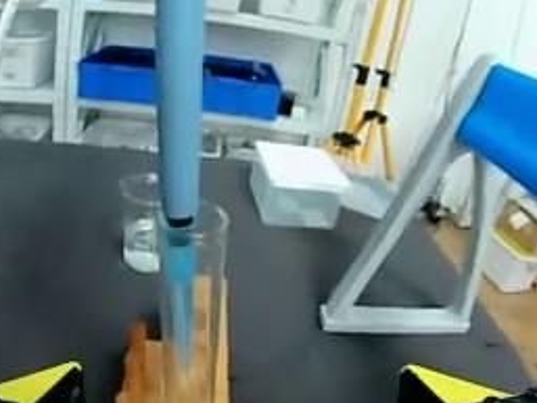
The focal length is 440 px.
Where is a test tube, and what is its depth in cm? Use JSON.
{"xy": [197, 287], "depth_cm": 13.2}
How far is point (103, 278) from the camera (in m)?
0.416
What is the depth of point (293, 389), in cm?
33.4
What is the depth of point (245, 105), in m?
1.755
